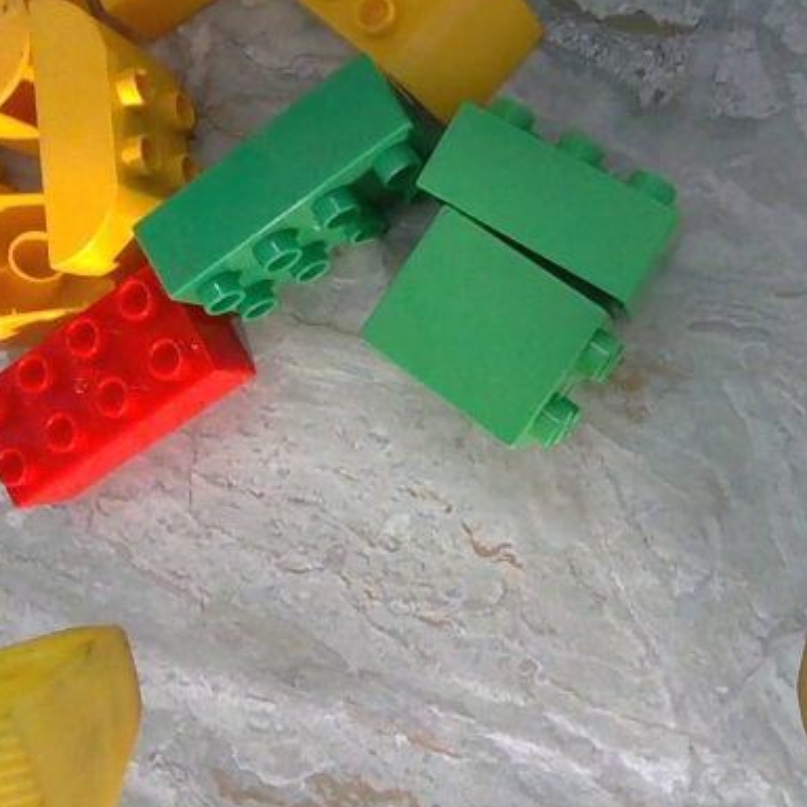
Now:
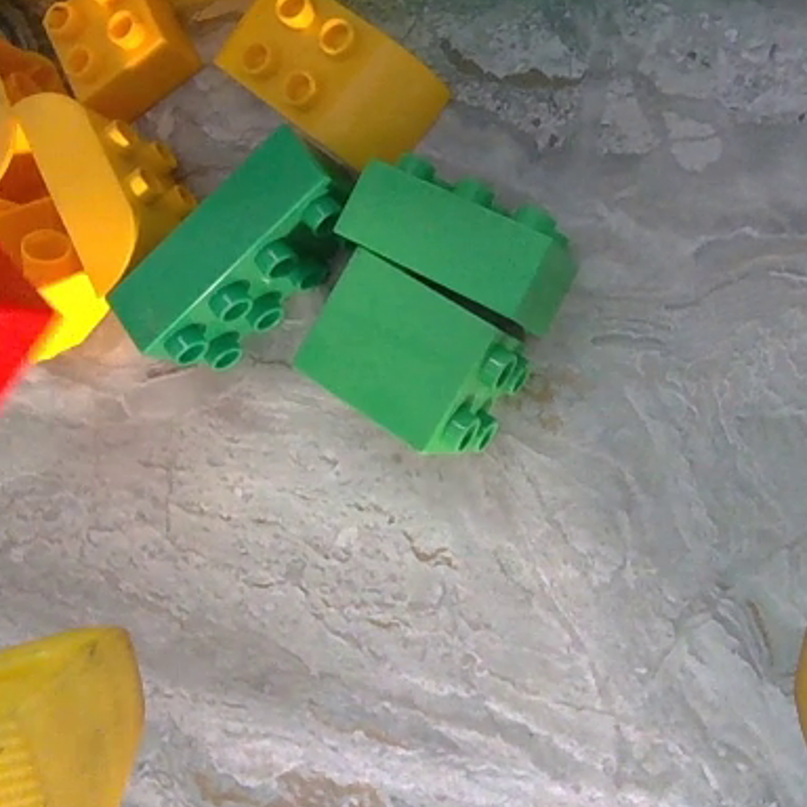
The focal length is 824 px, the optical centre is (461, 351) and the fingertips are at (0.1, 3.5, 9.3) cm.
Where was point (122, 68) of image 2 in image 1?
out of view
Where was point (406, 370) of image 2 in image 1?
[493, 350]
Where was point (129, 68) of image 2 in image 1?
out of view
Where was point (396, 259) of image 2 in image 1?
[487, 221]
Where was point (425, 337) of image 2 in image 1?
[518, 313]
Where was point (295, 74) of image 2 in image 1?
out of view
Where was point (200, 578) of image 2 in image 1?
[226, 559]
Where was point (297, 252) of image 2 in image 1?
[359, 202]
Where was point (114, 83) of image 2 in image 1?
out of view
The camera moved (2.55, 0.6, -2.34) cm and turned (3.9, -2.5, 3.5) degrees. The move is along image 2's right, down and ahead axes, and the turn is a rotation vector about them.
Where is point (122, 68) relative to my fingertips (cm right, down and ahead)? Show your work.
Same point in image 1: out of view, so can't triangulate
Depth ≈ 22.6 cm
Right of the camera ≈ -9.4 cm
Down from the camera ≈ -7.9 cm
Offset = (right, down, depth) − fingertips = (-9.4, -7.9, 22.6) − (0.1, 3.5, 9.3) = (-9.5, -11.4, 13.3) cm
Is that point where the fingertips would close? no
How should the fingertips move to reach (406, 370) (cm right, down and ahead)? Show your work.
Same point in image 1: (493, 350)
Lens distortion: small
With the camera's turn undone = (493, 350) rotated by (-3.9, 2.5, -3.5) degrees = (531, 403)
Disparity in x = 531 − 406 = 125 px
Pixels from centre = 531 − 461 = 70 px
Depth = (focal length × move right − pixels from centre × move ahead) ÷ disparity = (824 × 2.55 − 70 × (-2.34)) ÷ 125 = (2101.2 − (-163.8)) ÷ 125 = 2265 ÷ 125 = 18.1 cm
Right of the camera = (x − centre x) × depth ÷ focal length = (406 − 461) × 18.1 ÷ 824 = -1.2 cm
Down from the camera = (y − centre y) × depth ÷ focal length = (370 − 351) × 18.1 ÷ 824 = 0.4 cm
Offset = (right, down, depth) − fingertips = (-1.2, 0.4, 18.1) − (0.1, 3.5, 9.3) = (-1.3, -3.1, 8.8) cm
Is that point where the fingertips would close? no
